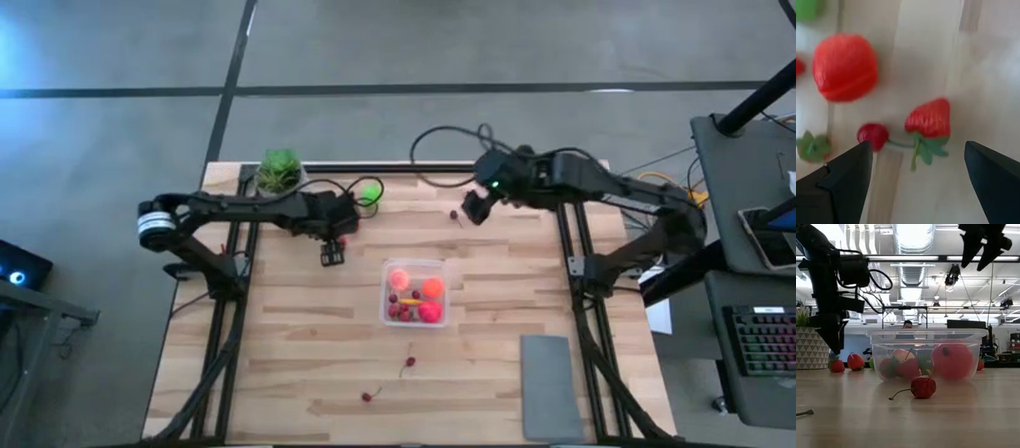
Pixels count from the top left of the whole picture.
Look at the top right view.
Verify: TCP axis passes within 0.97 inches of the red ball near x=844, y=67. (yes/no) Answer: No
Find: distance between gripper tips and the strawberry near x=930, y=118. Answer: 2.4 centimetres
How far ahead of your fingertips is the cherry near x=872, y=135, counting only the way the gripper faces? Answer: 3.6 centimetres
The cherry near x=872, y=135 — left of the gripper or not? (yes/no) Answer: Yes
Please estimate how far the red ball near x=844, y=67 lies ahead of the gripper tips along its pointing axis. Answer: 2.9 centimetres
